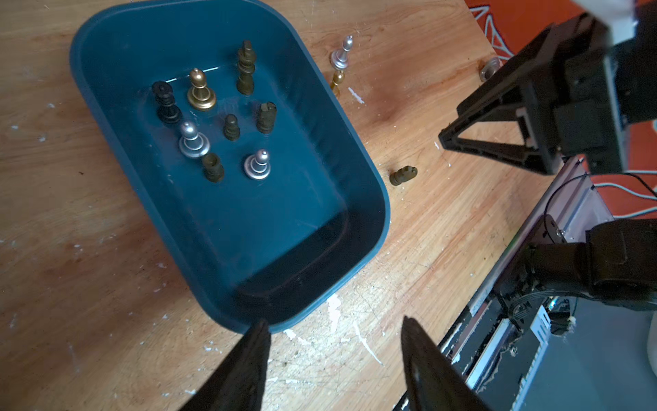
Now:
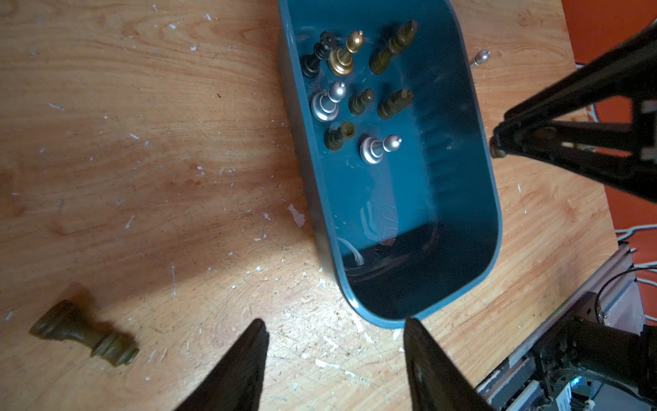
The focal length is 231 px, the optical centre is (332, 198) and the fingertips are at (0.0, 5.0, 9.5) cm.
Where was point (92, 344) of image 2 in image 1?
out of view
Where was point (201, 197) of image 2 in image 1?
[85, 272]
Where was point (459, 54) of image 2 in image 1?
[302, 54]
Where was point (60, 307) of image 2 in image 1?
out of view
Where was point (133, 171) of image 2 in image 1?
[5, 272]
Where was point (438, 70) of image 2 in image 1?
[296, 73]
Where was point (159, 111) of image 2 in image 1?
[20, 208]
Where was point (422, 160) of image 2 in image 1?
[317, 157]
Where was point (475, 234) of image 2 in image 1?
[370, 208]
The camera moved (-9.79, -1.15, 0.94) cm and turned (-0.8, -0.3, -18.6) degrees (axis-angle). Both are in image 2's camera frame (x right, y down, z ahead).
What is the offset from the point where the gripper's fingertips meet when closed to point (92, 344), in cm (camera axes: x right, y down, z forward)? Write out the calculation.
Match in image 1: out of view, so can't triangulate
Estimated depth ≈ 12.9 cm
Right of the camera ≈ -13.5 cm
Down from the camera ≈ 7.6 cm
From the fingertips = (right, down, depth) - fingertips = (-13.5, 7.6, 12.9) - (0.0, 5.0, 9.5) = (-13.5, 2.6, 3.4) cm
Between the fingers? no
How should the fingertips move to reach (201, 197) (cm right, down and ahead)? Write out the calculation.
Match in image 1: (85, 272)
Lens distortion: small
Corrected for the turn = (85, 272) rotated by (0.8, 0.3, 18.6) degrees = (78, 186)
Shift in x = 78 - 201 = -123 px
Pixels from centre = 78 - 332 = -254 px
Depth = (focal length * move right - pixels from centre * move ahead) / shift = (231 * (-9.79) - (-254) * 0.94) / (-123) = (-2261.49 - (-238.76)) / (-123) = -2022.73 / (-123) = 16.4 cm
Right of the camera = (x - centre x) * depth / focal length = (201 - 332) * 16.4 / 231 = -9.3 cm
Down from the camera = (y - centre y) * depth / focal length = (197 - 198) * 16.4 / 231 = -0.1 cm
From the fingertips = (right, down, depth) - fingertips = (-9.3, -0.1, 16.4) - (0.0, 5.0, 9.5) = (-9.3, -5.1, 6.9) cm
Between the fingers? no
